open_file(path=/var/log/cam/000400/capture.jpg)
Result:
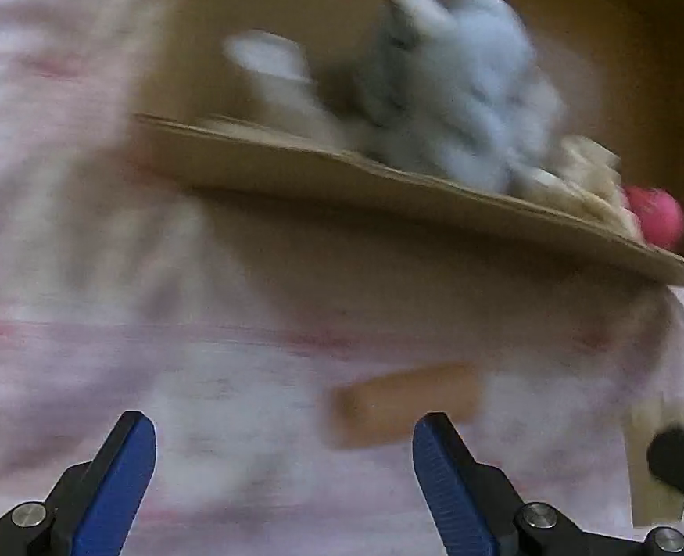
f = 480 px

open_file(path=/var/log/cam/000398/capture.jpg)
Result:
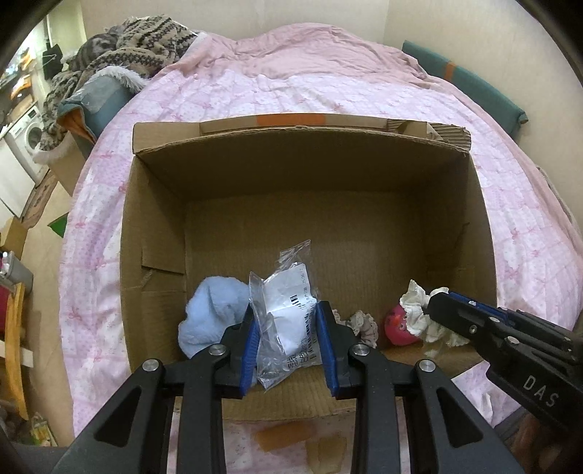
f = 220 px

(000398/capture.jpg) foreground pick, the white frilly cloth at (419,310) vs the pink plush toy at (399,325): the white frilly cloth
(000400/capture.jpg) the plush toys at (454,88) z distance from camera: 13.3cm
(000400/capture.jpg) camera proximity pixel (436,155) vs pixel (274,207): pixel (436,155)
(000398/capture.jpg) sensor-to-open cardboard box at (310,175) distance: 19.8cm
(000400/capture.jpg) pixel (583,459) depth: 18.5cm
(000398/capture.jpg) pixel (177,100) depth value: 41.9cm
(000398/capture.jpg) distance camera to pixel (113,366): 16.5cm
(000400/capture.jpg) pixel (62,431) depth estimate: 13.5cm
